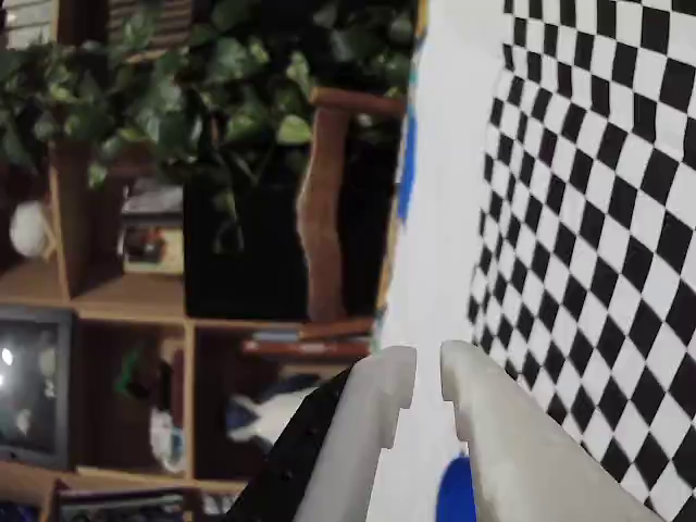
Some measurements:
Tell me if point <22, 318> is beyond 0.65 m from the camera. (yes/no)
Yes
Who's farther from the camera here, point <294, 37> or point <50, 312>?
I'd go with point <50, 312>.
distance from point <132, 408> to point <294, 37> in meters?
1.13 m or so.
